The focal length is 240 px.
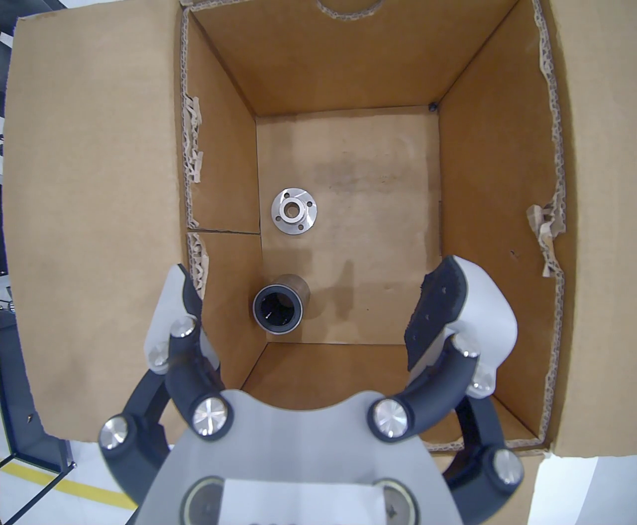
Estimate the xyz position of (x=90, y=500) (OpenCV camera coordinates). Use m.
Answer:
(-1.052, 1.216, 1.049)

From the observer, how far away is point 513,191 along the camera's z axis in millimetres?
160

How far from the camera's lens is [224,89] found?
20.3 centimetres

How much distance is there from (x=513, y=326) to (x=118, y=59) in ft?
0.795

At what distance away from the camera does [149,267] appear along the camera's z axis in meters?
0.149

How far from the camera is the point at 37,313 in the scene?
14.8 cm

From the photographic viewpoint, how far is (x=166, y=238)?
14.8 cm

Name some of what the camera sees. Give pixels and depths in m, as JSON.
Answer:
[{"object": "dark-bored sleeve", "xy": [280, 308], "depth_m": 0.259}, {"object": "flanged hub", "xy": [296, 211], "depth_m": 0.293}]

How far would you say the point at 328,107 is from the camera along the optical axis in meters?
0.268

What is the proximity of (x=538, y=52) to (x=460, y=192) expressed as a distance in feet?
0.411

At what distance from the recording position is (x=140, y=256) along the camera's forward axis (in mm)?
148

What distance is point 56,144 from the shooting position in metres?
0.141

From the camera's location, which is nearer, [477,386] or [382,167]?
[477,386]

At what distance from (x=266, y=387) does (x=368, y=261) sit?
17.4cm

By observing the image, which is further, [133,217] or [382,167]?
[382,167]

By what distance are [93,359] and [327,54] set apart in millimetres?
285

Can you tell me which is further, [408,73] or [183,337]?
[408,73]

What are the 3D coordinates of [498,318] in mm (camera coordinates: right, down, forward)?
(60, 19, 70)
